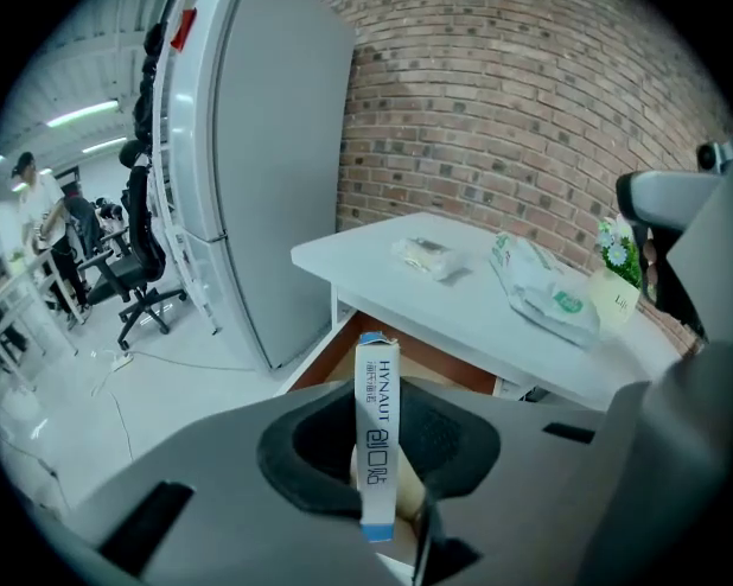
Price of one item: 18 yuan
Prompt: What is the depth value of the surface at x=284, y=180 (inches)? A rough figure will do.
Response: 19

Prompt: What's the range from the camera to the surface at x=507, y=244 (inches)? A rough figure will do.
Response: 7

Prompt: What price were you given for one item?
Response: 18 yuan

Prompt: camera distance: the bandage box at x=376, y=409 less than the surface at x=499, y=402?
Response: No.

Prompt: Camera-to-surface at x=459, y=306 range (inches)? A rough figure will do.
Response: 6

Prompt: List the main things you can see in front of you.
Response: small box, table, drawer, plastic packages, potted flowers, fridge, office chair, people

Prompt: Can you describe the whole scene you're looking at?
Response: A small white box with blue ends stands out at my gripper, in front of a white table with an open drawer. Plastic packages and a potted plant with flowers sit on the table against a brick-patterned wall. To the left are a tall pale cabinet or fridge, a black office chair and people in a bright room.

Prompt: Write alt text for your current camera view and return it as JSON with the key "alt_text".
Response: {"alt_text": "Wrist camera view of a gripper and a small white and blue box, with a white table against a brick-patterned wall."}

